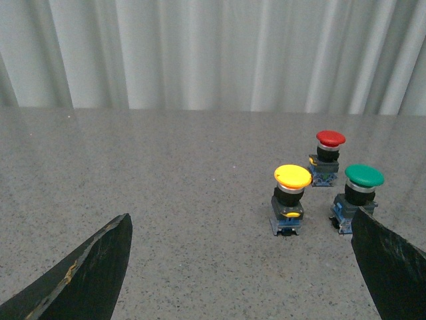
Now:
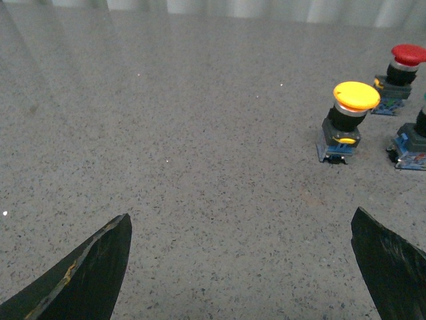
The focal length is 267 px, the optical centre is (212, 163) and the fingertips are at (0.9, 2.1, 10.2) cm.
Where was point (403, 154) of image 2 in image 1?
[342, 221]
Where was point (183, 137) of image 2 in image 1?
[146, 225]
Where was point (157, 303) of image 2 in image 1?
out of view
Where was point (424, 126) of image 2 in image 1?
[351, 195]
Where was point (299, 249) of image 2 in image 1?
out of view
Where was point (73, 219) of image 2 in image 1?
out of view
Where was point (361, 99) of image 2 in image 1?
[296, 179]
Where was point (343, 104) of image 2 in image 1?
[283, 184]
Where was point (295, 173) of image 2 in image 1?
[254, 249]
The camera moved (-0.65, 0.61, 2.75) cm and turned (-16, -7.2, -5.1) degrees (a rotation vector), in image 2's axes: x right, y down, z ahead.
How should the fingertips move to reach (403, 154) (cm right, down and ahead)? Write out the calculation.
In image 1: (342, 221)
Lens distortion: small
Without the rotation = (342, 221) rotated by (16, 7.2, 5.1) degrees = (379, 160)
Disparity in x = 379 - 403 = -24 px
Pixels from centre = 379 - 212 = 167 px
Depth = (focal length * move right - pixels from centre * move ahead) / disparity = (267 * (-0.65) - 167 * 2.75) / (-24) = (-173.55 - 459.25) / (-24) = -632.8 / (-24) = 26.4 cm
Right of the camera ~ 19.2 cm
Down from the camera ~ -1.0 cm
Offset = (right, down, depth) - fingertips = (19.2, -1.0, 26.4) - (0.9, 2.1, 10.2) = (18.3, -3.1, 16.2) cm
Between the fingers? no
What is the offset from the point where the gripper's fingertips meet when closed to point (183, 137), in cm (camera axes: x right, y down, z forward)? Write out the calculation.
In image 1: (146, 225)
Lens distortion: small
Without the rotation = (146, 225) rotated by (16, 7.2, 5.1) degrees = (180, 144)
Disparity in y = 144 - 137 = 7 px, too small to triangulate
Estimated depth ~ 30.3 cm
Right of the camera = (x - centre x) * depth / focal length = (183 - 212) * 30.3 / 267 = -3.3 cm
Down from the camera = (y - centre y) * depth / focal length = (137 - 163) * 30.3 / 267 = -3.0 cm
Offset = (right, down, depth) - fingertips = (-3.3, -3.0, 30.3) - (0.9, 2.1, 10.2) = (-4.2, -5.1, 20.1) cm
Between the fingers? no
